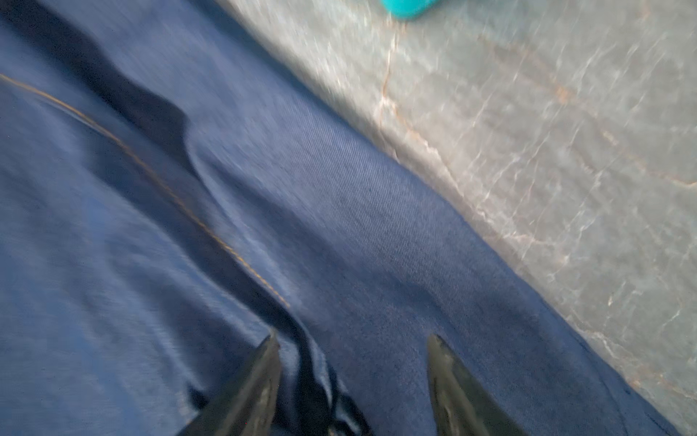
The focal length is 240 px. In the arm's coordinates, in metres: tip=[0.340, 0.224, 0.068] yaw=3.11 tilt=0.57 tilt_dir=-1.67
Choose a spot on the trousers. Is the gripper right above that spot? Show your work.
Trousers: pixel (264, 189)
Spot straight below the gripper: (344, 312)
Offset right in the image: about -0.047 m
Offset up in the image: about 0.068 m
Image right, in the arm's axes = (cos(yaw), sin(yaw)) = (cos(3.11), sin(3.11)) = (-1.000, 0.032)
Image up, in the arm's axes = (-sin(yaw), cos(yaw)) = (-0.032, -1.000)
Move = offset right * image right + offset up * image up = -0.047 * (-1.000, 0.032) + 0.068 * (-0.032, -1.000) = (0.045, -0.070) m
Goal = tip + move = (0.340, 0.224) + (0.045, -0.070) = (0.385, 0.154) m
Distance to move = sqrt(0.045^2 + (-0.070)^2) = 0.083 m
Lined up (within 0.02 m)? 0.083 >= 0.02, so no
